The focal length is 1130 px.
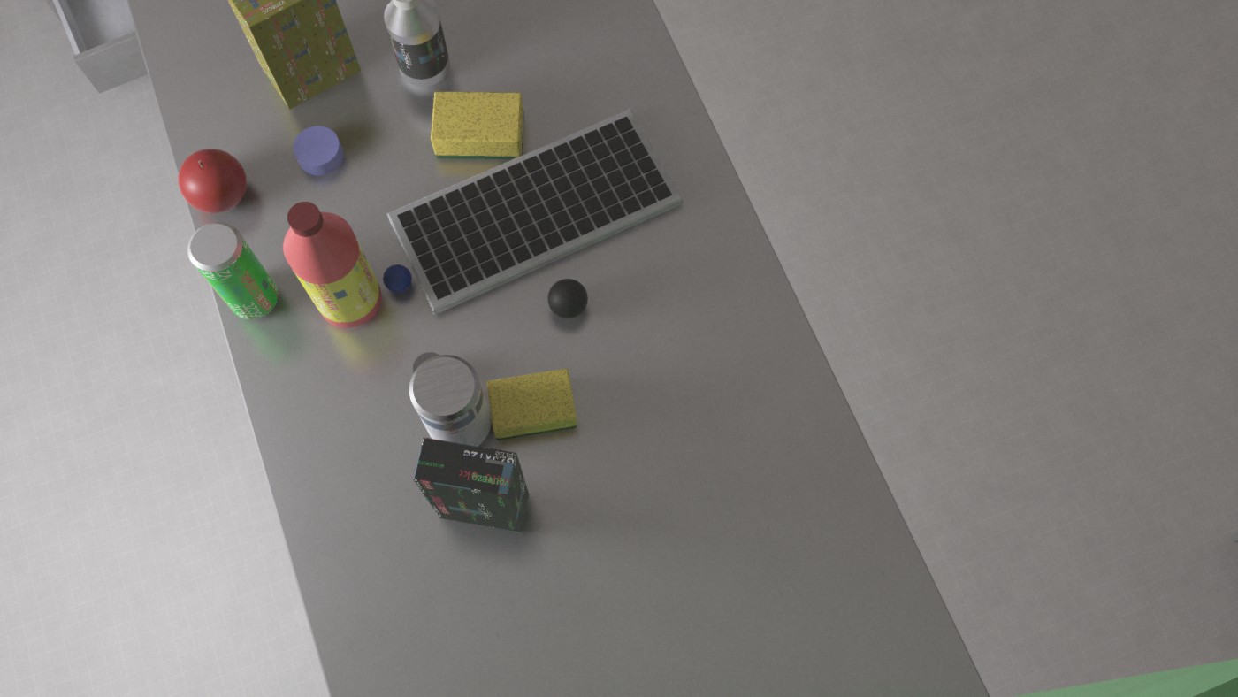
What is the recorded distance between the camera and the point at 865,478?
3.797 ft

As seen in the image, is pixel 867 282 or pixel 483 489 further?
pixel 867 282

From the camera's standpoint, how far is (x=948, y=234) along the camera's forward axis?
215.7 cm

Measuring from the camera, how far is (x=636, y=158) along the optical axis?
1.265m

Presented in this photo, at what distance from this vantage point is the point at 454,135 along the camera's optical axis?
49.05 inches

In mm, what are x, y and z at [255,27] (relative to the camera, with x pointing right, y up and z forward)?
(-374, 330, 1162)

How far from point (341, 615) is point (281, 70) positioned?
59.0cm

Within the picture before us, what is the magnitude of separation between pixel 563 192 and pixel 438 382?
0.301 m

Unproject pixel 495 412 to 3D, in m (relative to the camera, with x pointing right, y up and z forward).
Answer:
(-0.125, -0.065, 1.144)

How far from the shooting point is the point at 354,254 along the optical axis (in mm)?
1098

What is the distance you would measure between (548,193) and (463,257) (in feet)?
0.392

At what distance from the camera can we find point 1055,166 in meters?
2.210

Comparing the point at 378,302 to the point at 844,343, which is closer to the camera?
the point at 378,302

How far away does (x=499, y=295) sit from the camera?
1225mm

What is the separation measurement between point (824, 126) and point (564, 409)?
128.8cm

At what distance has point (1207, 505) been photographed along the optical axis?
1.979 metres

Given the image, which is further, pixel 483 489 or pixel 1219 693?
pixel 483 489
